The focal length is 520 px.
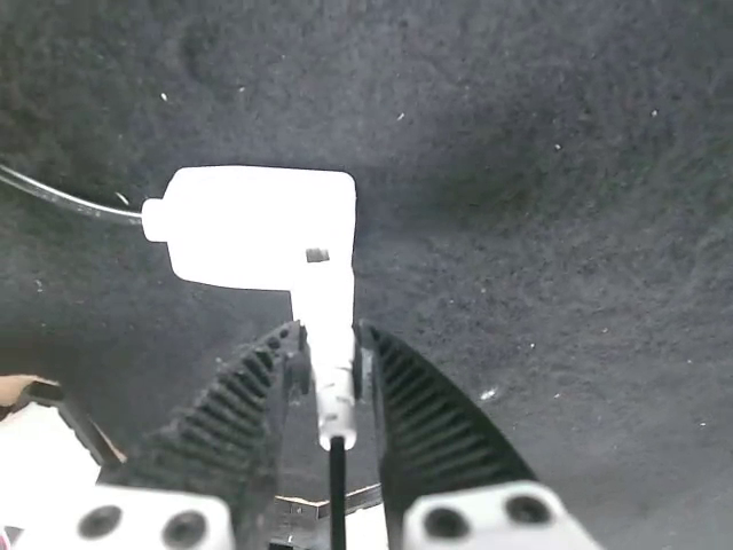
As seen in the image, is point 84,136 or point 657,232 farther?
point 657,232

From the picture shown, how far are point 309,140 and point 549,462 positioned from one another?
186 mm

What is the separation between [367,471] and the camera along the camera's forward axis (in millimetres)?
242

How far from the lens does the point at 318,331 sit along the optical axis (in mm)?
127

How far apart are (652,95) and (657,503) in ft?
0.733

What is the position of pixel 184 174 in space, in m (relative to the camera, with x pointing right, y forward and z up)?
(-0.047, 0.138, 0.025)

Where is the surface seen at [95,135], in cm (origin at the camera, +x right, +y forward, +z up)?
(-6.7, 13.3, 3.3)

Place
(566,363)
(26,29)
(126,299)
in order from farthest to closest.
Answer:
1. (566,363)
2. (126,299)
3. (26,29)

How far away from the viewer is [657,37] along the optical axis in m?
0.119

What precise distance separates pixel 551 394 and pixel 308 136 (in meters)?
0.140

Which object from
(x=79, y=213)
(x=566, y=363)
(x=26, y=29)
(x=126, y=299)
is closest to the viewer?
(x=26, y=29)

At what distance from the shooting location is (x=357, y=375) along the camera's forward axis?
124mm

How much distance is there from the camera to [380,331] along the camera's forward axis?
0.412ft

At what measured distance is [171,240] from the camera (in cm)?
13.8

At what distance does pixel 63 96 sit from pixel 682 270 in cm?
18.2

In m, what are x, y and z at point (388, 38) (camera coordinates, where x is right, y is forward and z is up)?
(0.007, 0.119, 0.052)

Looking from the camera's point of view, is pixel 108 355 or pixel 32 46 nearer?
pixel 32 46

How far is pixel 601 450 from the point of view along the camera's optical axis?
23.0cm

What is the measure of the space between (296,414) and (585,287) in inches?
4.73

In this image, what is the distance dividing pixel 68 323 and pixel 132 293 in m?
0.029

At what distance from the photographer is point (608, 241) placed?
6.16 inches

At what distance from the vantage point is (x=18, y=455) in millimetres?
210
